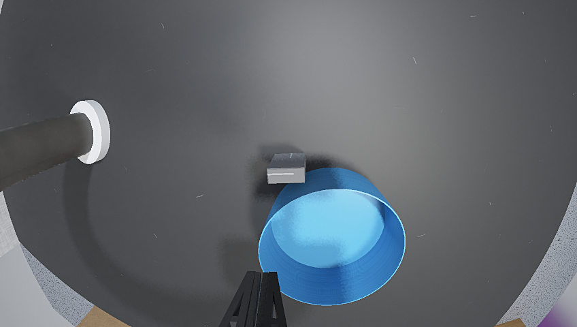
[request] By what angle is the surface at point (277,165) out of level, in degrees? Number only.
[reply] 89
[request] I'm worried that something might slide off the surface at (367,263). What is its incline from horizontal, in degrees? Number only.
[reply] 87
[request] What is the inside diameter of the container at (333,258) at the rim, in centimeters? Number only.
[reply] 13.4
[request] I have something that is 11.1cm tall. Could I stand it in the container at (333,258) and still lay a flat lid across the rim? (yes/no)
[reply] No
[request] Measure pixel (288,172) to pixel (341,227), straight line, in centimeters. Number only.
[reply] 10.8
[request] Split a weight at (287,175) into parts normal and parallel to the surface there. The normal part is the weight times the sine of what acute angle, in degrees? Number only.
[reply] 90
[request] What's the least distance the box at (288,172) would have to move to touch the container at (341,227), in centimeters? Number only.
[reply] 0.5
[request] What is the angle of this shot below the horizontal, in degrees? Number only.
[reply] 73
